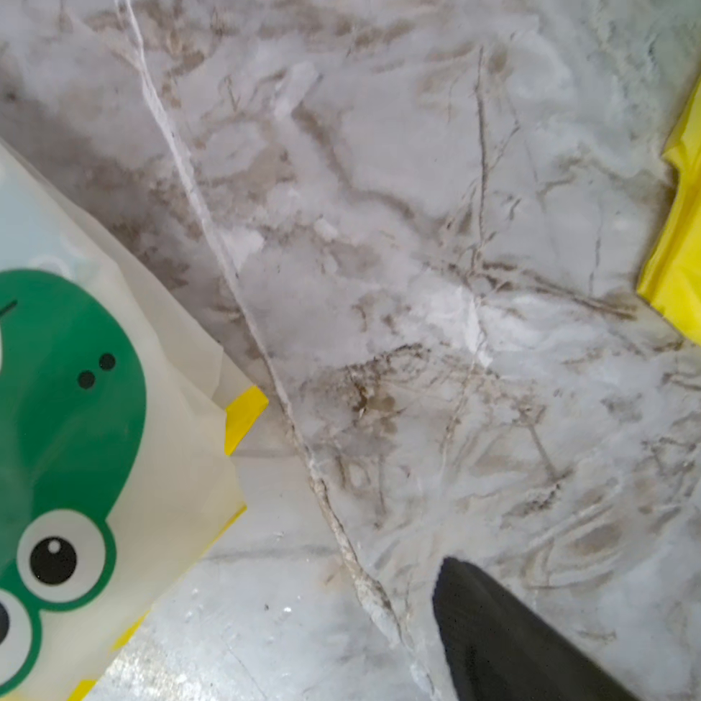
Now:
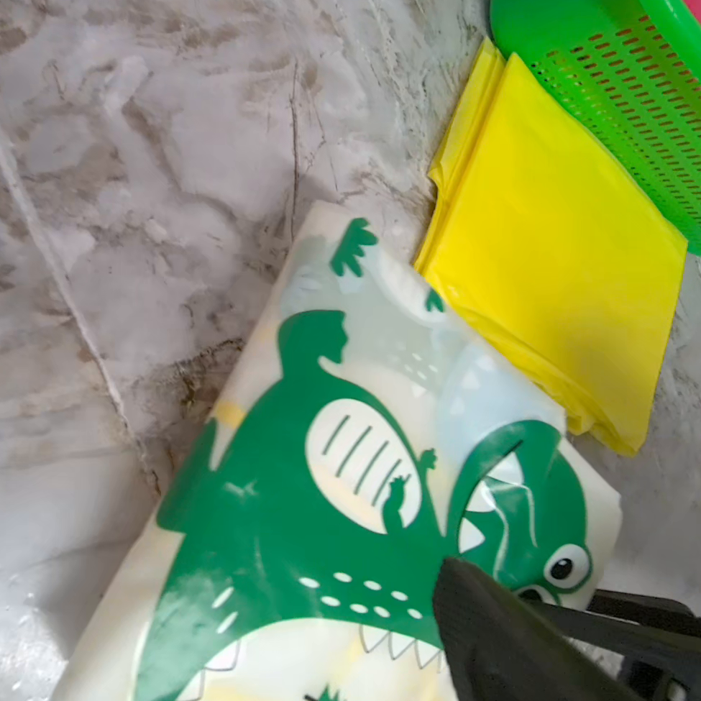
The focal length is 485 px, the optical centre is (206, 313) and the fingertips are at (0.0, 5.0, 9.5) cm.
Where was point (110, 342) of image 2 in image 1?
[277, 341]
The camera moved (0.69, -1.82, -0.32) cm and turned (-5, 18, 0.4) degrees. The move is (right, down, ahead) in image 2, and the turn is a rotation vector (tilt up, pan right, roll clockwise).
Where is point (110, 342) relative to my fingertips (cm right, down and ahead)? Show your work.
In image 1: (277, 341)
Lens distortion: small
Corrected for the turn = (277, 341) rotated by (5, -18, -0.4) degrees = (123, 298)
Parallax in y = 298 - 342 = -44 px
Pixels from centre = 298 - 313 = -15 px
Depth = (focal length · move down - pixels from centre · move ahead) / parallax = (485 · (-1.82) - (-15) · (-0.32)) / (-44) = (-882.7 - 4.8) / (-44) = -887.5 / (-44) = 20.2 cm
Right of the camera = (x - centre x) · depth / focal length = (110 - 206) · 20.2 / 485 = -4.0 cm
Down from the camera = (y - centre y) · depth / focal length = (342 - 313) · 20.2 / 485 = 1.2 cm
From the fingertips = (right, down, depth) - fingertips = (-4.0, 1.2, 20.2) - (0.0, 5.0, 9.5) = (-4.0, -3.8, 10.7) cm
Would the fingertips close on that exact spot? no
